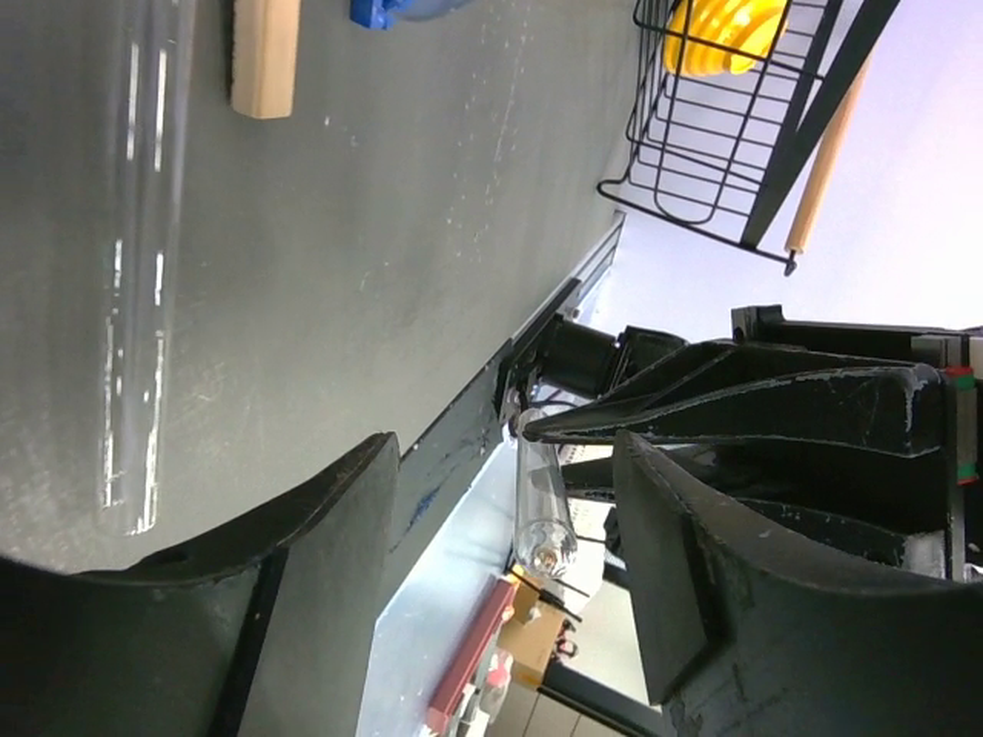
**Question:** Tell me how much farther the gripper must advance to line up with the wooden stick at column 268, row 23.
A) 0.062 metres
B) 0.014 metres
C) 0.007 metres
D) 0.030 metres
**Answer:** A

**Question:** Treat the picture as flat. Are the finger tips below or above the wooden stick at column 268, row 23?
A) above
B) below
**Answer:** B

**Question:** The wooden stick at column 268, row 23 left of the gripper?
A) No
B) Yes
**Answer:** B

